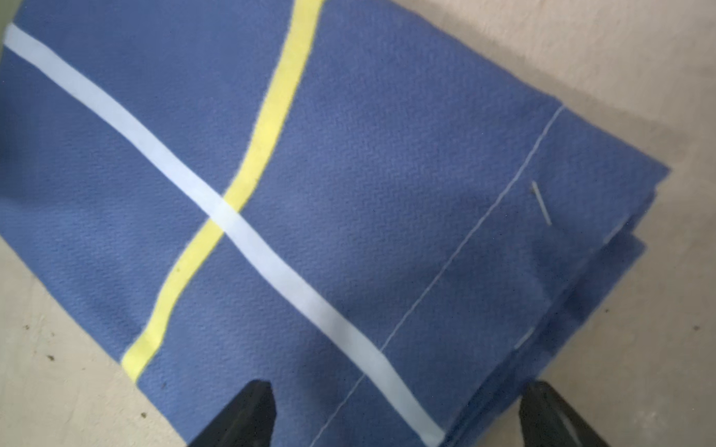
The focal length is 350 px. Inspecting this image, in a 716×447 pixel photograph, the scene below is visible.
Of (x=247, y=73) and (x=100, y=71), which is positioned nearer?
(x=247, y=73)

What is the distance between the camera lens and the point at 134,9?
13.2cm

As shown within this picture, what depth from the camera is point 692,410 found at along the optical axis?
88 millimetres

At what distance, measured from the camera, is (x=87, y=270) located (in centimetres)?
15.4

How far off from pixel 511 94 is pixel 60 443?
0.245 metres

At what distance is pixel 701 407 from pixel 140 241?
18.5 centimetres

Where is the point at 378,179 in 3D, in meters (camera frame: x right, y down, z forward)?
(0.007, -0.012, 0.104)

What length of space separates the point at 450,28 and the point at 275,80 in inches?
2.20

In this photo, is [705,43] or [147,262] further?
[147,262]

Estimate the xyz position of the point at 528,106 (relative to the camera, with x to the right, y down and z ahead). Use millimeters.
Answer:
(48, -31, 92)

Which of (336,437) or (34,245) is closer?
(336,437)

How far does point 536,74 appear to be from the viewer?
0.095 metres

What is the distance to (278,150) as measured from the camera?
113 millimetres

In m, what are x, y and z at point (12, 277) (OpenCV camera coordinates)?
(-0.166, 0.024, 0.191)

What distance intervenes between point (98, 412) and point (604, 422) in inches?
8.10

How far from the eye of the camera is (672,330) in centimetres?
8.8

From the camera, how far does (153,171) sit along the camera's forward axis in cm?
13.3

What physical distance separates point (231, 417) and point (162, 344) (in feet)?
0.245

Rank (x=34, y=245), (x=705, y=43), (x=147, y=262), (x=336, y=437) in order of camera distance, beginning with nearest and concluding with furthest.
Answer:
(x=705, y=43) → (x=336, y=437) → (x=147, y=262) → (x=34, y=245)

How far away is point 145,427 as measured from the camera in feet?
0.544

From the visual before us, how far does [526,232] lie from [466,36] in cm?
5.7

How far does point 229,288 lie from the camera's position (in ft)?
0.415

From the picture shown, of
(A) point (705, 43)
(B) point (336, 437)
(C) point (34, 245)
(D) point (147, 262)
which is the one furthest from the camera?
(C) point (34, 245)
